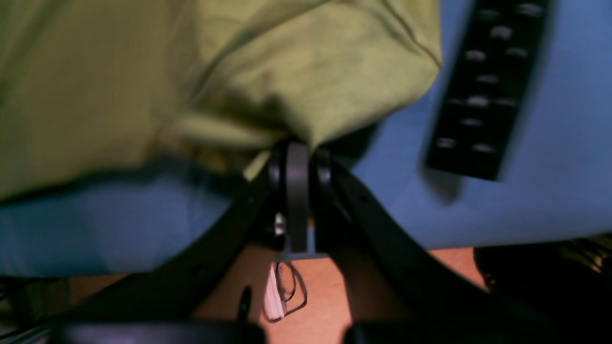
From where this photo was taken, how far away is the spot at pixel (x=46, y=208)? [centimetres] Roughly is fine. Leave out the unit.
20
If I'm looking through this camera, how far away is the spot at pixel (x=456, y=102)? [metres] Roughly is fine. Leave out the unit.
0.14
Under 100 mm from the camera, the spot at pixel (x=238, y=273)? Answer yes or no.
Yes.
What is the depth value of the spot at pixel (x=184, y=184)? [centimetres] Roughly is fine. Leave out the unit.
18
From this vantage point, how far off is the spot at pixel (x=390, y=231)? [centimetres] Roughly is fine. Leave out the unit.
7
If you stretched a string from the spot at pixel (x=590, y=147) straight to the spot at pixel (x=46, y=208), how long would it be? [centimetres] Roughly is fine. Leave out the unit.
37
